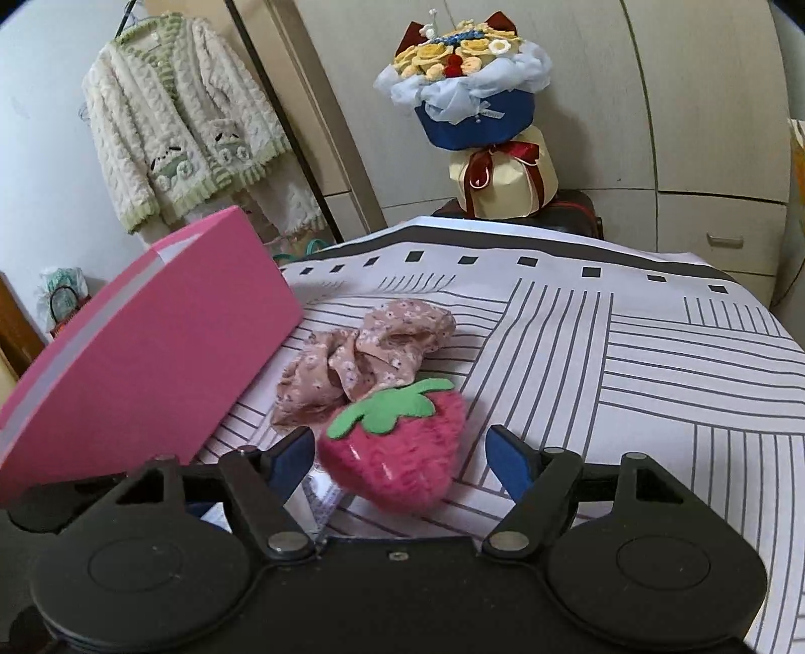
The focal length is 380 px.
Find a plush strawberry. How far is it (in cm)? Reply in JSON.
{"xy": [390, 448], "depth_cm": 13.7}
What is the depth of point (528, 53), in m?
0.391
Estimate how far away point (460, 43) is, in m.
0.411
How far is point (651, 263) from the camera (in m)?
0.252
